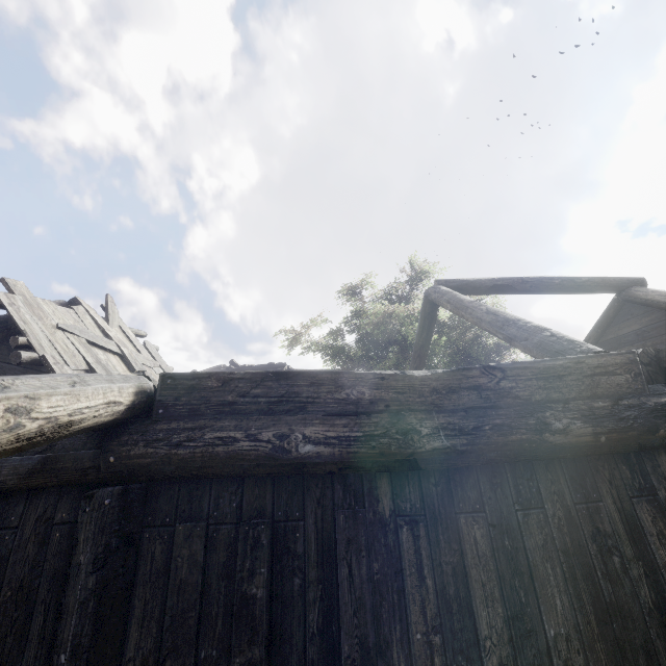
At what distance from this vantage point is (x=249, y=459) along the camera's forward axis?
2.58 m

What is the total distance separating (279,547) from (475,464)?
5.46 feet

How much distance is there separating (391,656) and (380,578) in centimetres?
44

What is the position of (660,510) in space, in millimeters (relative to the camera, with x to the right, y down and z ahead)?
(2580, 1399, 2625)

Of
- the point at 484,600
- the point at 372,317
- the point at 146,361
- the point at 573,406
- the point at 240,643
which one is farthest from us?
the point at 372,317

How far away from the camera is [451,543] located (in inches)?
99.3

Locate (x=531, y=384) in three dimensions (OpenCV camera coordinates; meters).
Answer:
(1.75, 0.45, 2.94)

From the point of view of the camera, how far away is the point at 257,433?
2.63 m

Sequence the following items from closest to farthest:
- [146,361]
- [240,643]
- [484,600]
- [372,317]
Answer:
[240,643] < [484,600] < [146,361] < [372,317]

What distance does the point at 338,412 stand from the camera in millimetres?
2830

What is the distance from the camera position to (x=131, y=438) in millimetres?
2551

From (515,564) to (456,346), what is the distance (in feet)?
43.0

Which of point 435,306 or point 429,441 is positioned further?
point 435,306

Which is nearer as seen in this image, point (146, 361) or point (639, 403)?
point (639, 403)

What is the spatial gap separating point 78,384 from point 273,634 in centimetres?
212

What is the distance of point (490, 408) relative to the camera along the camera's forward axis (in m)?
2.85

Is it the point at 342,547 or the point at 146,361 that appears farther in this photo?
the point at 146,361

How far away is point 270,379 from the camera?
2.91 meters

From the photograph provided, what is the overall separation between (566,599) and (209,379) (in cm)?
317

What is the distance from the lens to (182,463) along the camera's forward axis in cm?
254

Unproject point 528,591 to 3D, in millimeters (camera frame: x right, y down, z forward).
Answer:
(1416, 1876, 2416)

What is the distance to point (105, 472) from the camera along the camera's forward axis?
2.50m

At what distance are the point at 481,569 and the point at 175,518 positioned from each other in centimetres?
231
